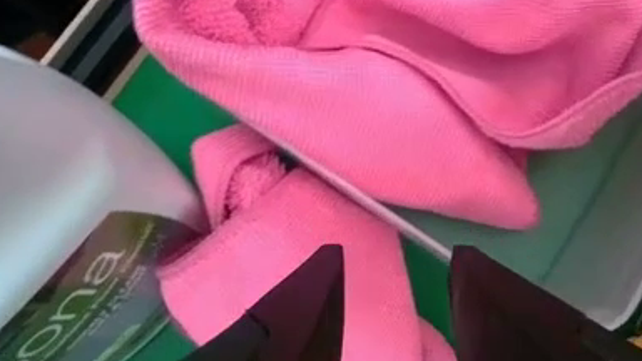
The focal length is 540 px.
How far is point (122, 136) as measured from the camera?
15.3cm

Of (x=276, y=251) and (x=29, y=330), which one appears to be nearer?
(x=29, y=330)

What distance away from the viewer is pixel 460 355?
94mm

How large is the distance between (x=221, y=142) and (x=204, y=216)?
0.03 meters

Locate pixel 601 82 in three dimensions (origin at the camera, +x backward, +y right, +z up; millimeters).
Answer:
(-194, 102, 36)

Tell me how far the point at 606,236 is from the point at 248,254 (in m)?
0.16

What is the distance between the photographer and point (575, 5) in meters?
0.18

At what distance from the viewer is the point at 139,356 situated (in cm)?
23.4

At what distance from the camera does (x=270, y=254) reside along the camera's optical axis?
0.17m

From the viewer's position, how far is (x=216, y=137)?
196 millimetres

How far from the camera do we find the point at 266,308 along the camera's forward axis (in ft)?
0.25

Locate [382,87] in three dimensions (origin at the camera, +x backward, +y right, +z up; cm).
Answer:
(-18.2, 2.1, 3.1)

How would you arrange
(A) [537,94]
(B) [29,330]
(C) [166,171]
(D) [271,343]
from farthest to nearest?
1. (A) [537,94]
2. (C) [166,171]
3. (B) [29,330]
4. (D) [271,343]

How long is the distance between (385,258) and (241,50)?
3.45 inches

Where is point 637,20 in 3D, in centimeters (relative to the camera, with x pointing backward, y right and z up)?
(-18.5, 11.0, 5.6)

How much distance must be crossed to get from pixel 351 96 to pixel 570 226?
0.12m

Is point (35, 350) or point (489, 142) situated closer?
point (35, 350)

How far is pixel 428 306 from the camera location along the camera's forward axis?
236 millimetres

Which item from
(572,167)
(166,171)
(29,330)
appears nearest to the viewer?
(29,330)

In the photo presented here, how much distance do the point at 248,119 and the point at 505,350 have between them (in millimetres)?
127

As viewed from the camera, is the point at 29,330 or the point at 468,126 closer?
the point at 29,330

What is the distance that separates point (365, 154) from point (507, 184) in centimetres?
6.2

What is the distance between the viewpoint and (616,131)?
242 millimetres
